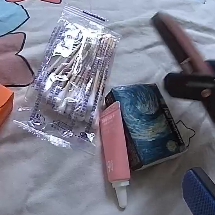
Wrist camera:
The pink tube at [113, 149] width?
0.018 m
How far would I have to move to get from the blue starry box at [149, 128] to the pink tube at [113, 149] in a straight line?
0.030 m
